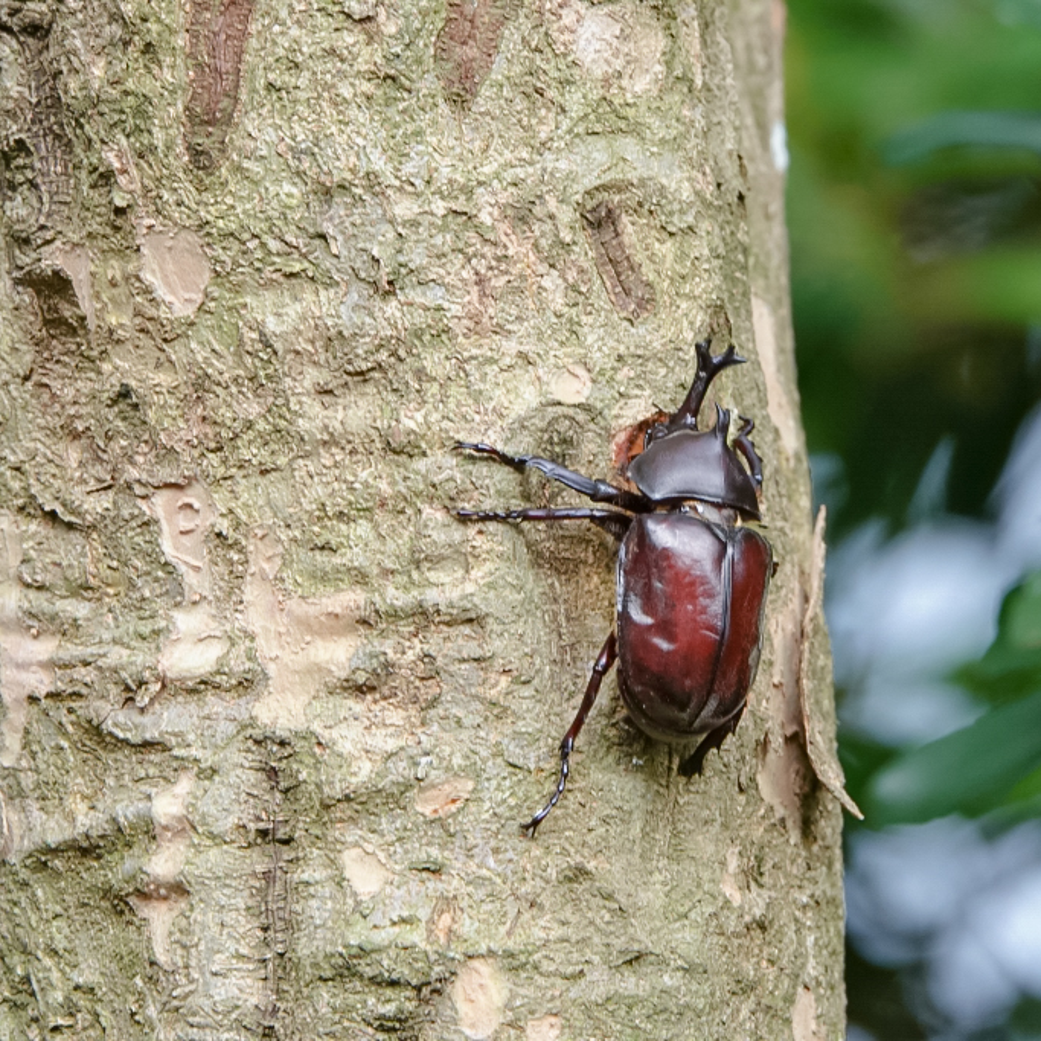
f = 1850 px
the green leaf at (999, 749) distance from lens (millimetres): 336
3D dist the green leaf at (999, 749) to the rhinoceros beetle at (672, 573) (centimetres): 9.5
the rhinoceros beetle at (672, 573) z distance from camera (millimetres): 270
